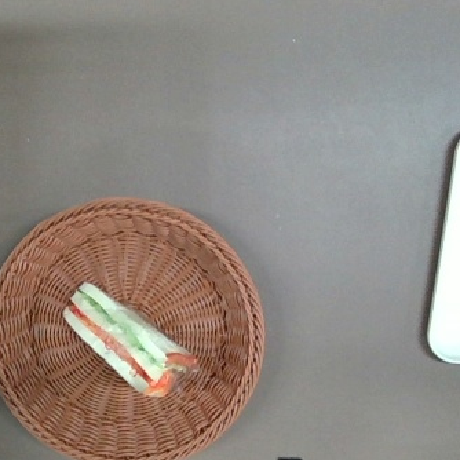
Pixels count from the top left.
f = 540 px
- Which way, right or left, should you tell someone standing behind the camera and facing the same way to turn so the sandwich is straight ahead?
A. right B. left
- B
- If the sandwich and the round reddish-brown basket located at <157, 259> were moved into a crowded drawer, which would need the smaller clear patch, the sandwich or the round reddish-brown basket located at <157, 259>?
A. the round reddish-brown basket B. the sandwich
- B
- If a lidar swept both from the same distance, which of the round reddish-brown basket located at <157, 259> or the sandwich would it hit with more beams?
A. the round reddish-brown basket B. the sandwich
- A
